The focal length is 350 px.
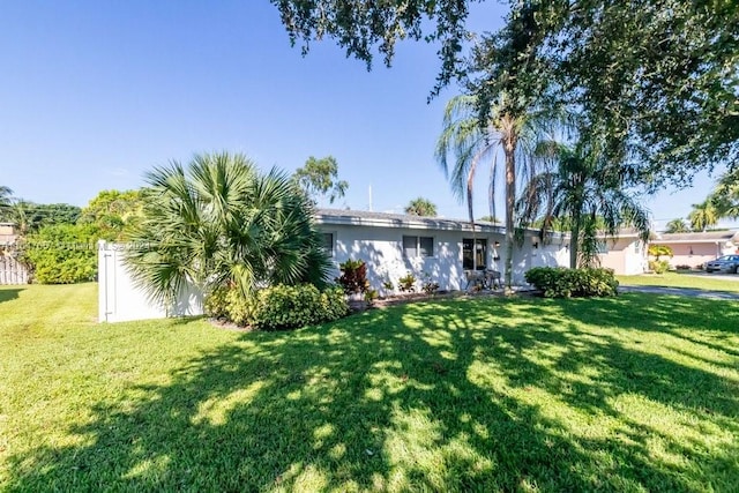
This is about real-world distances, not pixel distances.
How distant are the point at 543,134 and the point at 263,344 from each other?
10.6 metres

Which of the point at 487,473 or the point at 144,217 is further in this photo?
the point at 144,217

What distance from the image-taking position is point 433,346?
586 cm

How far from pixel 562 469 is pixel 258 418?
2647mm

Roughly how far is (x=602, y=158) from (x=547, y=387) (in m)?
6.82

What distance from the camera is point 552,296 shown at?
11875 millimetres

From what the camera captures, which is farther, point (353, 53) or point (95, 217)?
point (95, 217)

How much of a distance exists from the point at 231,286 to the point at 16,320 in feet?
16.4

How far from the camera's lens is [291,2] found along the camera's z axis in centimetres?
440

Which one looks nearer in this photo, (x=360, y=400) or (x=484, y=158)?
(x=360, y=400)

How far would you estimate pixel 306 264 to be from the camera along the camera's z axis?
842 cm

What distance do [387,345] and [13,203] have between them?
35460 mm

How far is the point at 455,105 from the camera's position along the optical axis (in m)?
11.6

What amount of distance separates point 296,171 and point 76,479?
1339 inches

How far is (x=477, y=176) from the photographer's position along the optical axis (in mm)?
11859

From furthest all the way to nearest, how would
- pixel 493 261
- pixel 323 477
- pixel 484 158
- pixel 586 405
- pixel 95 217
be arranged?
pixel 95 217
pixel 493 261
pixel 484 158
pixel 586 405
pixel 323 477

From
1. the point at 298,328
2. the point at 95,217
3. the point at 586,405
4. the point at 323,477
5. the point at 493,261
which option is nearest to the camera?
the point at 323,477

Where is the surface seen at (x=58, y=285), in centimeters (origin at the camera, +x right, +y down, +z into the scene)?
(-1424, 180, 1598)

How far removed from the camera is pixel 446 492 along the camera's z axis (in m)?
2.36

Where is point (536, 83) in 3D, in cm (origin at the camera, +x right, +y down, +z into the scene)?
(243, -237, 507)

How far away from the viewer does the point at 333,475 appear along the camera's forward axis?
8.29 feet

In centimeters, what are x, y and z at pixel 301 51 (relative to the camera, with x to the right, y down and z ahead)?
(-92, -266, 475)

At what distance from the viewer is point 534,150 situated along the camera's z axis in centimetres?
1158
